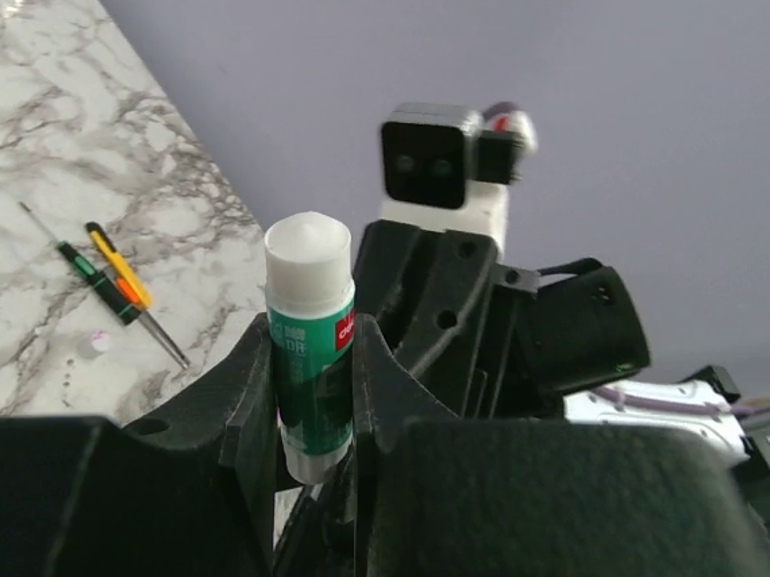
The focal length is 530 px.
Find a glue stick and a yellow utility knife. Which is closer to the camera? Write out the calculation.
Glue stick: pixel (308, 266), depth ≈ 10.3 cm
Yellow utility knife: pixel (104, 245), depth ≈ 52.6 cm
Comparison: 10.3 < 52.6
Closer: glue stick
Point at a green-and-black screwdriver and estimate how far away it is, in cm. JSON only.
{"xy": [96, 279], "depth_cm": 49.7}
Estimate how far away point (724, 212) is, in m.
0.628
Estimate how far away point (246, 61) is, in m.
0.724
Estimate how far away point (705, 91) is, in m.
0.582
